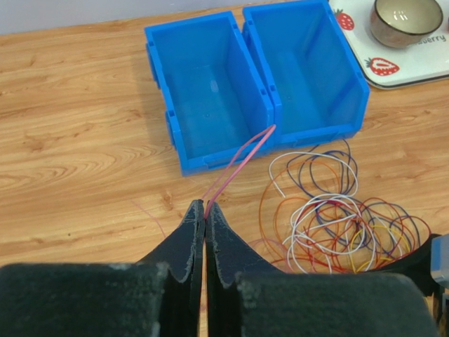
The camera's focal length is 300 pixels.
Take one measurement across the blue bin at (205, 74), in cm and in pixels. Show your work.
Actual span ≈ 24.2 cm
Opposite edges: (193, 18), (231, 158)
Span in the image = √((231 - 193)² + (158 - 18)²) = 145 px
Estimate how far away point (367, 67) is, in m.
0.608
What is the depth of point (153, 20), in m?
0.648
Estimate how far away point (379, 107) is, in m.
0.579
